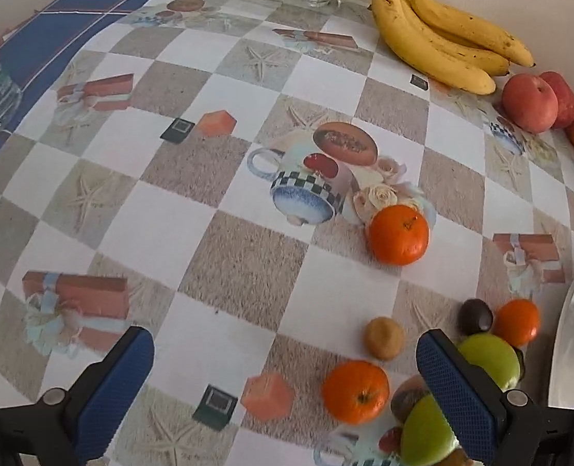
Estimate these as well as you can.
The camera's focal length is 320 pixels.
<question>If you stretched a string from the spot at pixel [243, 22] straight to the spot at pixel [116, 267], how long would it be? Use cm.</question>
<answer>Estimated: 29.5 cm.</answer>
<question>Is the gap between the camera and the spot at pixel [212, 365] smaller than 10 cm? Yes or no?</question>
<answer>no</answer>
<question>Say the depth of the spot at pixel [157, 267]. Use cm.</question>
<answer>19.1 cm or so.</answer>
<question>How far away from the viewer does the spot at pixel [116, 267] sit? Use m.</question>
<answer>About 0.187 m.</answer>
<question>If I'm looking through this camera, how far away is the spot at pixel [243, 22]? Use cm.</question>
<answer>The depth is 30.2 cm.</answer>
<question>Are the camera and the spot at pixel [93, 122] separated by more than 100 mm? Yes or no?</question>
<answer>yes</answer>
